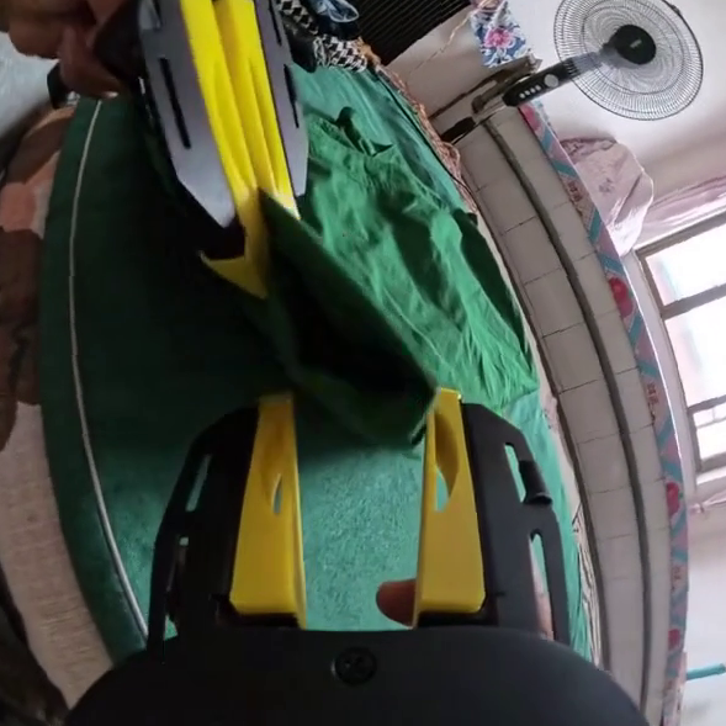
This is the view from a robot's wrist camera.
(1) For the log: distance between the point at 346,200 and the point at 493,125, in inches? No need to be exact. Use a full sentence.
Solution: The actual distance between the point at 346,200 and the point at 493,125 is close to 70 inches.
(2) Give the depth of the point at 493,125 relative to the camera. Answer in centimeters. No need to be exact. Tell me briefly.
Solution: The depth of the point at 493,125 is 162 centimeters.
